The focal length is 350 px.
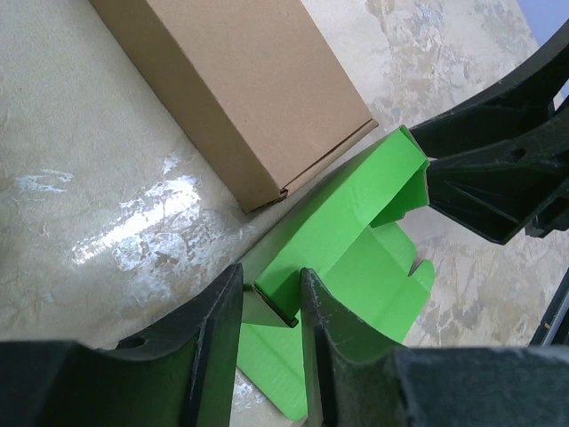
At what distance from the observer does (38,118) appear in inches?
7.01

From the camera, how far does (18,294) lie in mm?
162

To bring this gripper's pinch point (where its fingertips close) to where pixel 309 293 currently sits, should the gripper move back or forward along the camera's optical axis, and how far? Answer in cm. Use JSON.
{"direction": "back", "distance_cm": 3.9}

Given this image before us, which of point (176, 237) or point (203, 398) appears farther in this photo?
point (176, 237)

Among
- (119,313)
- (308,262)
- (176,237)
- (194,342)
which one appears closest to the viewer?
(194,342)

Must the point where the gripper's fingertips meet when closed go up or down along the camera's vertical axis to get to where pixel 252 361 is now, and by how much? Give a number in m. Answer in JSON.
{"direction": "down", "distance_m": 0.063}

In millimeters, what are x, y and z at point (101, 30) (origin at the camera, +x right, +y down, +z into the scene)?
(-111, -109, 201)

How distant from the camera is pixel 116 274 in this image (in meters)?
0.183

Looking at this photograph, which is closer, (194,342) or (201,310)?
(194,342)

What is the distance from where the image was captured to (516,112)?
0.204 m

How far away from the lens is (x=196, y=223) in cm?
20.9

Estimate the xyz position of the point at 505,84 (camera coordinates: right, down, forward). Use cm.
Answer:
(12.6, -7.7, 20.1)

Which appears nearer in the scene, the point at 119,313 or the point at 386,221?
the point at 119,313

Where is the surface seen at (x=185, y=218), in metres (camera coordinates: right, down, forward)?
(-0.062, 0.001, 0.206)

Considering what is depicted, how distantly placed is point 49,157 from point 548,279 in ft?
1.595

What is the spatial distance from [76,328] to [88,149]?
0.309ft

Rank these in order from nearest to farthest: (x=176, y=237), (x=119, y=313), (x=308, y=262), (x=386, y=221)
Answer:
(x=308, y=262) < (x=119, y=313) < (x=176, y=237) < (x=386, y=221)

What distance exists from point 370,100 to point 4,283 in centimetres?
28.0

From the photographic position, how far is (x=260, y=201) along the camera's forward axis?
202mm

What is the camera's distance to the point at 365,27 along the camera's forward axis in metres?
0.315

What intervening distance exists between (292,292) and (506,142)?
0.135 meters

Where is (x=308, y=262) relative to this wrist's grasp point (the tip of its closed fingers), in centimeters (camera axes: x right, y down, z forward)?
(1.6, -0.4, 0.3)

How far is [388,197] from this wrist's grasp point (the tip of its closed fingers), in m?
0.074

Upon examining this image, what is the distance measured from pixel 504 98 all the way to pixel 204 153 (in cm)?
18.1

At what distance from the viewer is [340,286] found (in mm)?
246

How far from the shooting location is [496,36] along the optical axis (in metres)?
0.434

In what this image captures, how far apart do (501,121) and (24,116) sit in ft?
0.881
